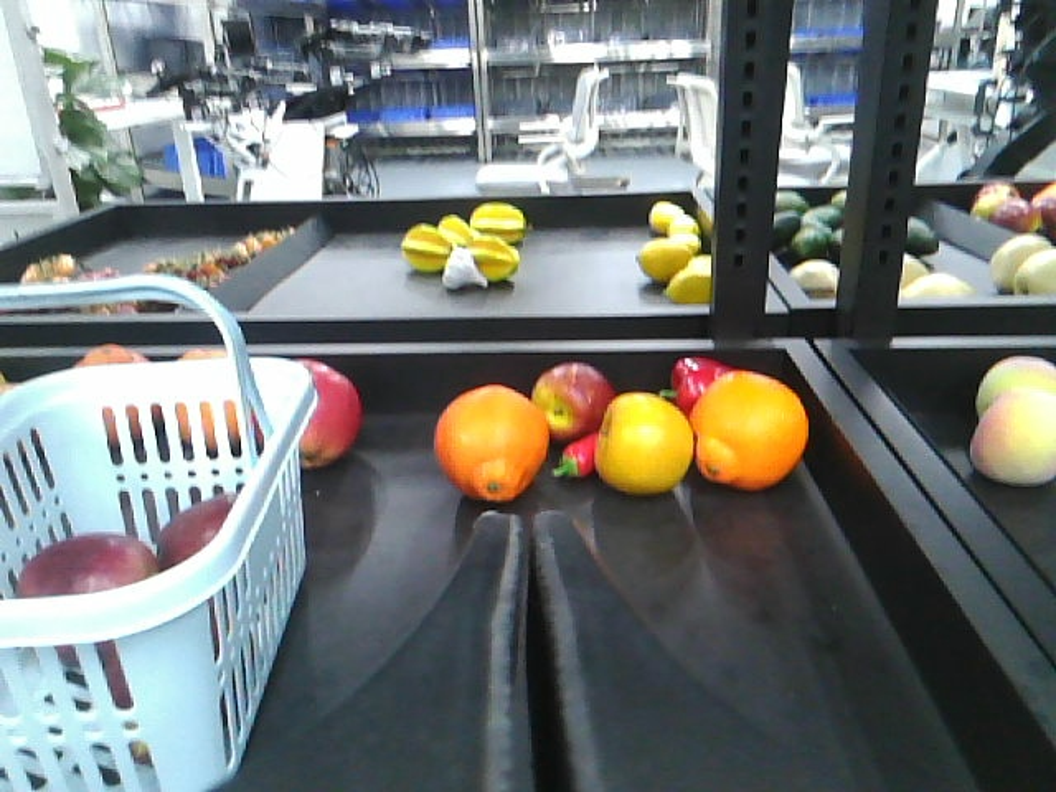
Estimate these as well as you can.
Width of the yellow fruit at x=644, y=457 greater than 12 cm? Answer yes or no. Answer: No
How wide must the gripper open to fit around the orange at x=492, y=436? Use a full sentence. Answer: A gripper closing on the orange at x=492, y=436 needs an opening of about 9.1 cm.
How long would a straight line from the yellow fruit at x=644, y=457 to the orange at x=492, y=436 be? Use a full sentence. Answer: distance from the yellow fruit at x=644, y=457 to the orange at x=492, y=436 is roughly 12.2 cm
